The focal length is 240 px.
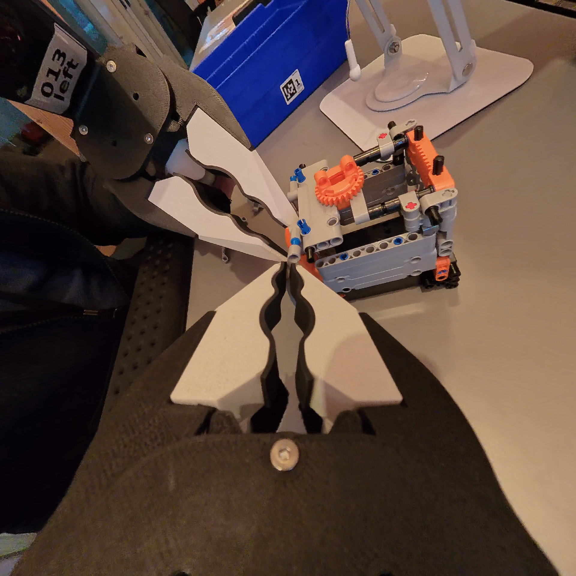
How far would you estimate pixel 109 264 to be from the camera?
14.38 inches

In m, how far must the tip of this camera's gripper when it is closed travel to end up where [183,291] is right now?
0.220

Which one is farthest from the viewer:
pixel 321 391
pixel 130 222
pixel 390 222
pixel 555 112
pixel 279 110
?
pixel 279 110

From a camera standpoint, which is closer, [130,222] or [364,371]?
[364,371]

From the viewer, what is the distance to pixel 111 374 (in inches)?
12.38

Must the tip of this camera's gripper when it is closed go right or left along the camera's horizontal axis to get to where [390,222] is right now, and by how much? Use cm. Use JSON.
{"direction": "right", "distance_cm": 6.2}

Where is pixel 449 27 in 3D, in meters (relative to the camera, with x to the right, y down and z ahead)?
(0.145, -0.234, 0.217)

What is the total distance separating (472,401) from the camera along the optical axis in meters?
0.149

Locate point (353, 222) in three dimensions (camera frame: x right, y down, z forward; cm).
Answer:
(3.9, -3.9, 14.4)

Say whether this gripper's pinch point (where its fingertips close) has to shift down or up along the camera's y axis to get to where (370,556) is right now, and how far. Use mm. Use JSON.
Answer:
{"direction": "down", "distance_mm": 57}

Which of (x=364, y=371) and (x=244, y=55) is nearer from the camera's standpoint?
(x=364, y=371)

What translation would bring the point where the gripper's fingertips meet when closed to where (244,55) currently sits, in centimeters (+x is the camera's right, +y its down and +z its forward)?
(-9.0, -45.9, 34.1)

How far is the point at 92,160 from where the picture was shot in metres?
0.154

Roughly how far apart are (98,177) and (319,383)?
1.462ft

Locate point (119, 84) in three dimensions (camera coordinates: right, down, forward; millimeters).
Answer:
(-100, -120, 142)

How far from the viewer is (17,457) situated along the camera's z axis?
24.8cm

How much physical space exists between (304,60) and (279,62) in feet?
0.155

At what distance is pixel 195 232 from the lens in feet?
0.527

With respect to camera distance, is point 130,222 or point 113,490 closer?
point 113,490

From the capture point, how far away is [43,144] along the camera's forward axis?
111.27 inches

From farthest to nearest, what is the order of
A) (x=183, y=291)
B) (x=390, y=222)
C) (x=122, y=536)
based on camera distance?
1. (x=183, y=291)
2. (x=390, y=222)
3. (x=122, y=536)

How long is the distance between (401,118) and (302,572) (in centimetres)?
37.6

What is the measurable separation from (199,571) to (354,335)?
6.5 cm

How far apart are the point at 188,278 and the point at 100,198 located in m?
0.181

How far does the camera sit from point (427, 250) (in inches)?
5.57

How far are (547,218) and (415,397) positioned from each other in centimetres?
20.6

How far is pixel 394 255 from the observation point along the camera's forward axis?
5.73 inches
